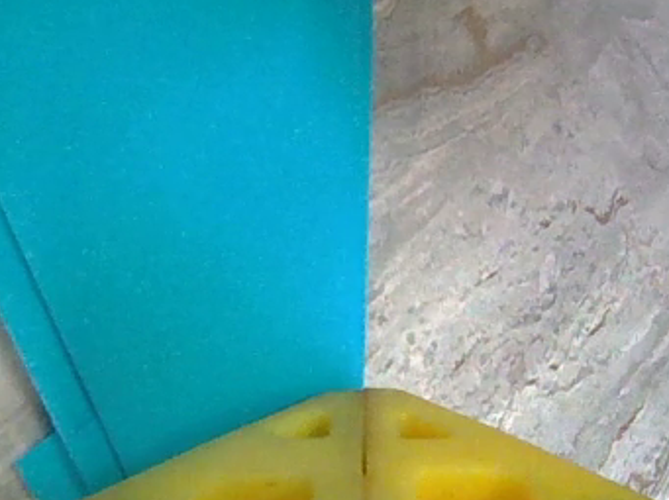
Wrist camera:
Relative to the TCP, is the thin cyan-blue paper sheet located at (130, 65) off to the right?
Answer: Nope
